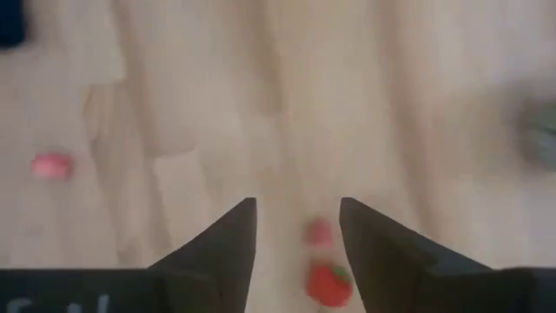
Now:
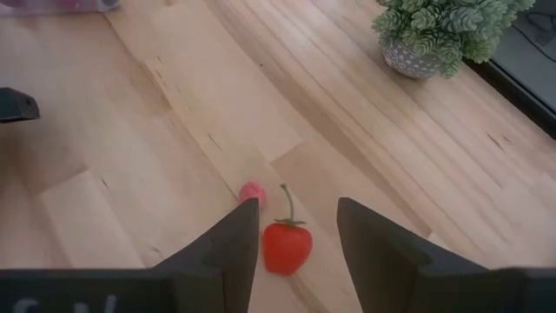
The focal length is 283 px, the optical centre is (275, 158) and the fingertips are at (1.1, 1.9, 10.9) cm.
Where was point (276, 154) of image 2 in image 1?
[361, 196]
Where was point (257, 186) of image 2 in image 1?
[330, 227]
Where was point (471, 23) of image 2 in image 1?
out of view
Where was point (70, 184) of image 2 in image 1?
[177, 158]
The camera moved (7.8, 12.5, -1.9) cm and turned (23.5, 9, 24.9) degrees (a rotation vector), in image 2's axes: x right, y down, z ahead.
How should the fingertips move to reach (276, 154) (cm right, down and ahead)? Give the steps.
Same point in image 1: (361, 196)
Lens distortion: small
Corrected for the turn = (361, 196) rotated by (-23.5, -9, -24.9) degrees = (357, 284)
Parallax in y = 284 - 154 = 130 px
Pixels from centre = 284 - 158 = 126 px
Depth = (focal length · move down - pixels from centre · move ahead) / parallax = (283 · 12.5 - 126 · (-1.9)) / 130 = (3537.5 - (-239.4)) / 130 = 3776.9 / 130 = 29.1 cm
Right of the camera = (x - centre x) · depth / focal length = (276 - 275) · 29.1 / 283 = 0.1 cm
Down from the camera = (y - centre y) · depth / focal length = (154 - 158) · 29.1 / 283 = -0.4 cm
From the fingertips = (right, down, depth) - fingertips = (0.1, -0.4, 29.1) - (1.1, 1.9, 10.9) = (-1.0, -2.3, 18.2) cm
Is that point where the fingertips would close? no
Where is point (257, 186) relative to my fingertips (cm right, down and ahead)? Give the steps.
Same point in image 1: (330, 227)
Lens distortion: small
Corrected for the turn = (330, 227) rotated by (-23.5, -9, -24.9) degrees = (347, 336)
Parallax in y = 336 - 186 = 150 px
Pixels from centre = 336 - 158 = 178 px
Depth = (focal length · move down - pixels from centre · move ahead) / parallax = (283 · 12.5 - 178 · (-1.9)) / 150 = (3537.5 - (-338.2)) / 150 = 3875.7 / 150 = 25.8 cm
Right of the camera = (x - centre x) · depth / focal length = (257 - 275) · 25.8 / 283 = -1.6 cm
Down from the camera = (y - centre y) · depth / focal length = (186 - 158) · 25.8 / 283 = 2.6 cm
From the fingertips = (right, down, depth) - fingertips = (-1.6, 2.6, 25.8) - (1.1, 1.9, 10.9) = (-2.7, 0.7, 14.9) cm
Is that point where the fingertips would close? no
